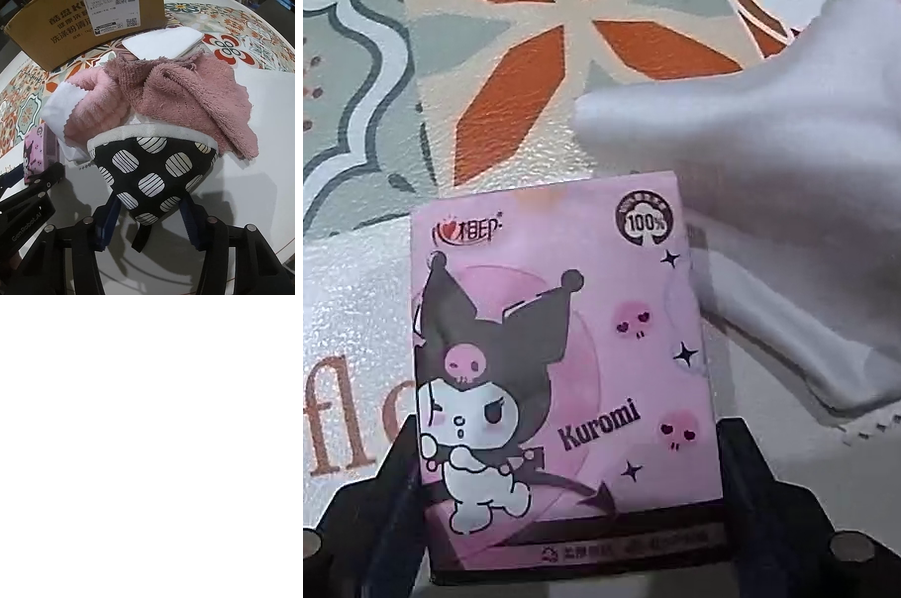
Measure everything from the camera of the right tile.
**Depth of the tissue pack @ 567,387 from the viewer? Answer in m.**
The camera is 0.101 meters from the tissue pack @ 567,387.

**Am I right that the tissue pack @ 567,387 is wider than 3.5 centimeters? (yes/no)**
Yes.

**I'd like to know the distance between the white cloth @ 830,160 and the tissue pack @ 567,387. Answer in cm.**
Looks like 5.8 centimeters.

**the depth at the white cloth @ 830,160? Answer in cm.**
It's roughly 9.3 centimeters from the lens.

